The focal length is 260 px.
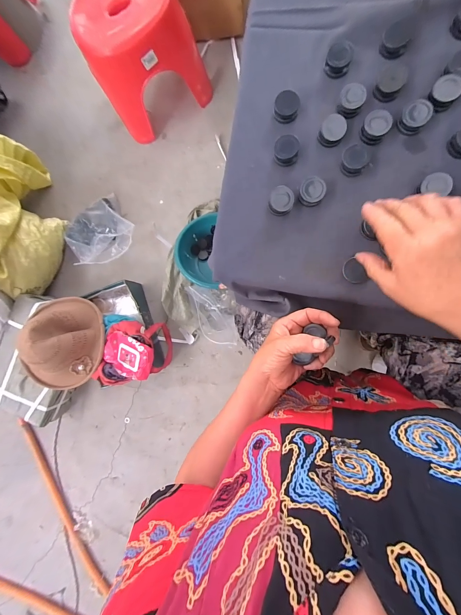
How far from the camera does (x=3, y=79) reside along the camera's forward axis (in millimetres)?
1113

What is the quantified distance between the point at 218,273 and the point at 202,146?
0.768 meters

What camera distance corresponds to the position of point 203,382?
0.845 m

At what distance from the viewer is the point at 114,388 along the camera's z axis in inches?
35.17

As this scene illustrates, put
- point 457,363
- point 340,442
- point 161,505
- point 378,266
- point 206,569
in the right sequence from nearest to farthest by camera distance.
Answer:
point 206,569 < point 340,442 < point 378,266 < point 161,505 < point 457,363

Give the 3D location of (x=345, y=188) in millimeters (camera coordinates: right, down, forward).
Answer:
(154, -160, 343)

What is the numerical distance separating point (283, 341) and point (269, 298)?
81mm

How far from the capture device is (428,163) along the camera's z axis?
0.328 meters

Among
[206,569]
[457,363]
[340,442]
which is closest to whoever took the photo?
[206,569]

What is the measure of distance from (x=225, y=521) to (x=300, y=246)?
318mm

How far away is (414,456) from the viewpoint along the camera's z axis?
216 mm

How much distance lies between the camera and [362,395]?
34.5 cm

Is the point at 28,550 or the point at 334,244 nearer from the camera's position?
the point at 334,244

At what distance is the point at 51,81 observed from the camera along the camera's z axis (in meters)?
1.060

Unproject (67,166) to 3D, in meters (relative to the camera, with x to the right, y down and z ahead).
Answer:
(-0.675, -0.585, 1.057)

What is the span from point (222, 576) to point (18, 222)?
106.7cm

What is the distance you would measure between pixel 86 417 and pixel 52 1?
5.496ft

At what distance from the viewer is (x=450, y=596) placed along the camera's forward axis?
0.444 feet

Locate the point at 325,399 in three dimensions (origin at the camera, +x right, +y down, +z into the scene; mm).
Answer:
(134, 130, 359)

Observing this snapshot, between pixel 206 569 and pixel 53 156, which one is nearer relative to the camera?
pixel 206 569

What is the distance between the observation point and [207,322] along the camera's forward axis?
789mm

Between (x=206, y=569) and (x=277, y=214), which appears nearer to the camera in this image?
(x=206, y=569)

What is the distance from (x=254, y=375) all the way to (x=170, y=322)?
1.942ft
